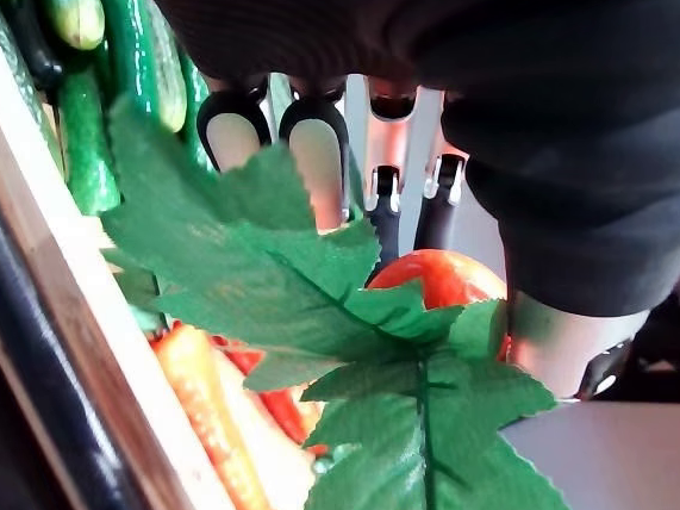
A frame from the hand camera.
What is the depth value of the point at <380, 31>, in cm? I'd say 6.4 cm.
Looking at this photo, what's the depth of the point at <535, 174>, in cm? Depth: 5.4 cm.
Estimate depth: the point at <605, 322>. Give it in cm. The depth is 6.9 cm.
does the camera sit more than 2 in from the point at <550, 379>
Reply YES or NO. YES.
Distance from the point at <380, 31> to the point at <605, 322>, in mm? roughly 70 mm
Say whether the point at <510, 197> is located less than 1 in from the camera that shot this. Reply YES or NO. NO.
